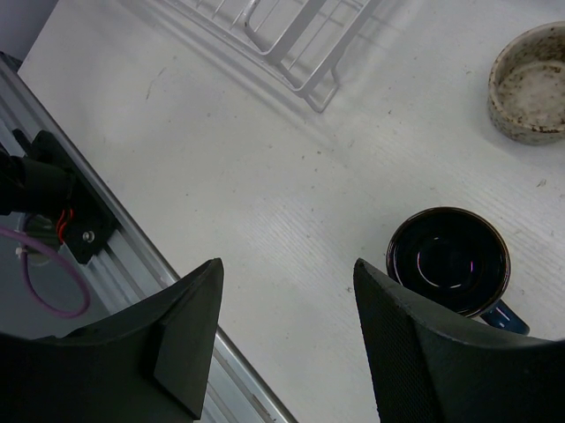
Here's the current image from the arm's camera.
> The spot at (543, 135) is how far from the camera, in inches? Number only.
8.6
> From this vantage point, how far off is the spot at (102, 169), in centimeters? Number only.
42.5
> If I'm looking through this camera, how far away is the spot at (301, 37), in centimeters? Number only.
33.6
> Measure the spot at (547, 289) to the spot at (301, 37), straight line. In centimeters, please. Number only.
29.6
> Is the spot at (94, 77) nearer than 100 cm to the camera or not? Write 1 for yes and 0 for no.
1
